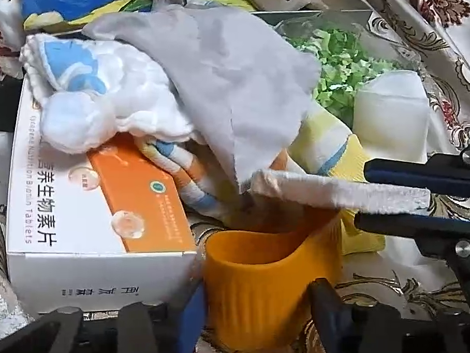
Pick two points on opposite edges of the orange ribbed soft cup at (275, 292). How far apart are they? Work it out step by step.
True size ≈ 4.7 cm
Opposite edges: (268, 233), (283, 347)
Apparent size = √((283 − 268)² + (347 − 233)²) = 115 px
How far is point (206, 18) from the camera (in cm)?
24.0
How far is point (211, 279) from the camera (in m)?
0.14
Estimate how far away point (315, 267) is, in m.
0.15
